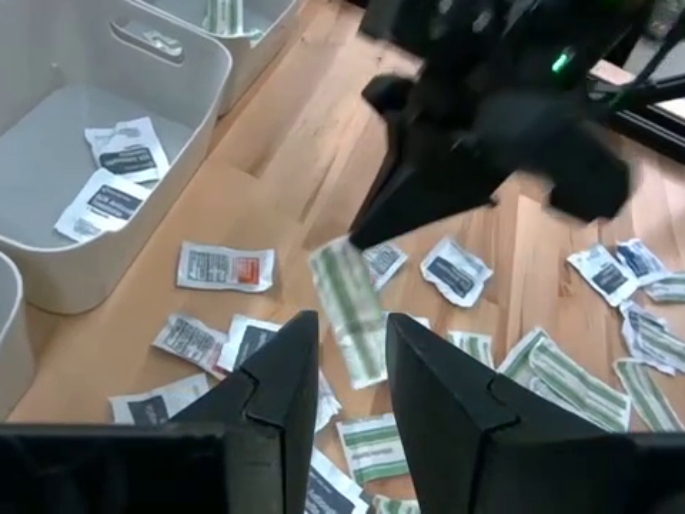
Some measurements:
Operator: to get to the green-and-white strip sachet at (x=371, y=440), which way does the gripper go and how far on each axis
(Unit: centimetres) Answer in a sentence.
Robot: The green-and-white strip sachet at (x=371, y=440) is 2.3 cm to the right, 13.9 cm down and 12.5 cm forward.
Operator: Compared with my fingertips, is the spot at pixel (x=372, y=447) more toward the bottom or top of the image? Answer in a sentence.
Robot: The spot at pixel (x=372, y=447) is closer to the bottom edge than the fingertips.
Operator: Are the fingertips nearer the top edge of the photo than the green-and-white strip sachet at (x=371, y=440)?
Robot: Yes.
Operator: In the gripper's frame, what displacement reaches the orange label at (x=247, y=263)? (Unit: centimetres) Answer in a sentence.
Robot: You'd move 5.8 cm to the left, 5.5 cm down and 20.3 cm forward.
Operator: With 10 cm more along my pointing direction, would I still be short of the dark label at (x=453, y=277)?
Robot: Yes.
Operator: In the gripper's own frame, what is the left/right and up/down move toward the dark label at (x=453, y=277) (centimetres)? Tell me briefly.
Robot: Shift 9.7 cm to the right and 8.1 cm down.
